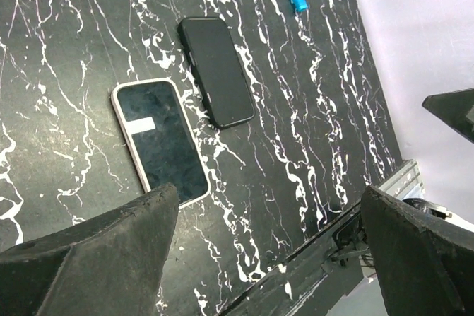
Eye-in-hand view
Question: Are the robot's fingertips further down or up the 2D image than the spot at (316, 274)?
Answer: up

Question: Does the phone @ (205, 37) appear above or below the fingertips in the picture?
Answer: above

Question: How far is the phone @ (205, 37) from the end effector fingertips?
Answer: 12.7 inches

